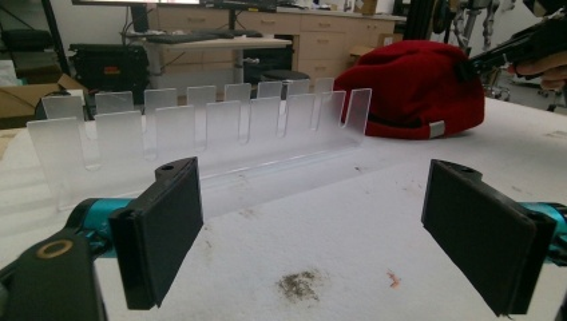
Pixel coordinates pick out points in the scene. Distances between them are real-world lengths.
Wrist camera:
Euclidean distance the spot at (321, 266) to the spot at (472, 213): 11.4 centimetres.
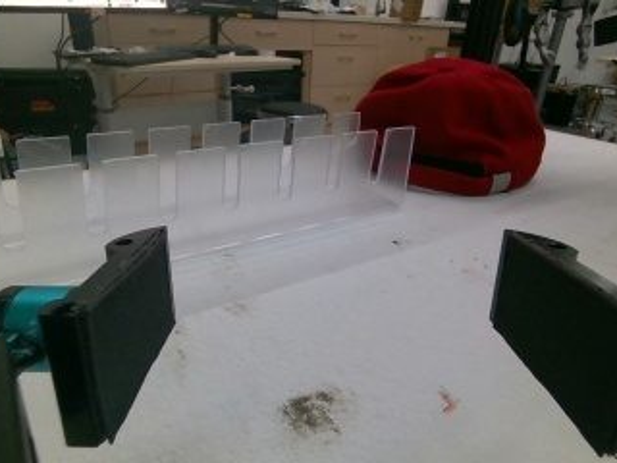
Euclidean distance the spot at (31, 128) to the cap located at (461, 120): 259.9 centimetres.
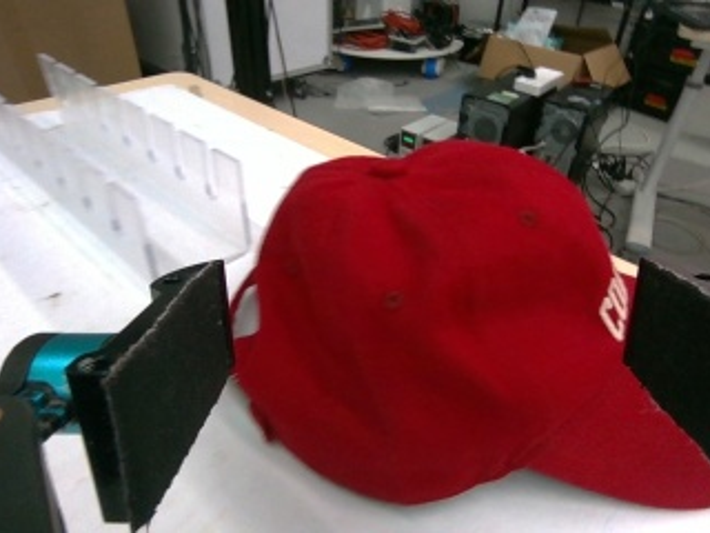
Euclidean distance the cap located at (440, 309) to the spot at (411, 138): 175.1 centimetres.
